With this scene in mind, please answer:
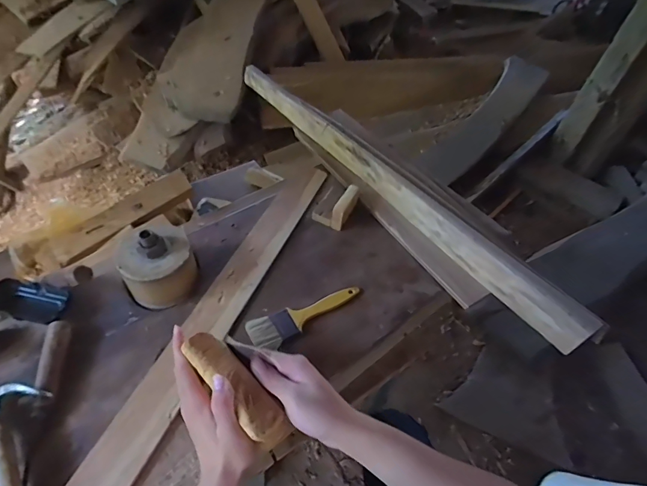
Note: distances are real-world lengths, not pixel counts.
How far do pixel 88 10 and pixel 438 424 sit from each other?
7.324 feet

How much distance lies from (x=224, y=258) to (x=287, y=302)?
0.130 metres

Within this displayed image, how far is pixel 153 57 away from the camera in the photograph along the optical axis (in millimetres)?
2112

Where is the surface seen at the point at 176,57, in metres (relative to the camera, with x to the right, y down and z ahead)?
(-0.681, -0.860, 1.835)

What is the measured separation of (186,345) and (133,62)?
6.868ft

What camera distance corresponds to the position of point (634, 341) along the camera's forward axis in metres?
1.333

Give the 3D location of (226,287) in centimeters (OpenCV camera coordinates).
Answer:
(-14.8, 6.8, 60.5)

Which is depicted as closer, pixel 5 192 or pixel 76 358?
pixel 76 358

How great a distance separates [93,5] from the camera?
1.816 m

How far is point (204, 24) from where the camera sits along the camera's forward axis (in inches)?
79.20

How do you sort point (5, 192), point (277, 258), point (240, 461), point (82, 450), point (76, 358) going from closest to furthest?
1. point (240, 461)
2. point (82, 450)
3. point (76, 358)
4. point (277, 258)
5. point (5, 192)

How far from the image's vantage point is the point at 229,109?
1684 mm

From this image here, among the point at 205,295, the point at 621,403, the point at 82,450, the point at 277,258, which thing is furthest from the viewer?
the point at 621,403

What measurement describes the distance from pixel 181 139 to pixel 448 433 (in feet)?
4.933

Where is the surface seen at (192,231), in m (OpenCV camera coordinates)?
(-0.229, -0.019, 0.693)

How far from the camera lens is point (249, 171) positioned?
0.903 metres

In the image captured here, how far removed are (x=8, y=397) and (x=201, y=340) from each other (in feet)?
0.815

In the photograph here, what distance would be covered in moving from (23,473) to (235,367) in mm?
263

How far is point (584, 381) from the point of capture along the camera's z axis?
51.58 inches

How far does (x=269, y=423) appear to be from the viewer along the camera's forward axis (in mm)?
409

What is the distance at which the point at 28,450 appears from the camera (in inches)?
17.75

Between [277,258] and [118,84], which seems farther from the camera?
[118,84]
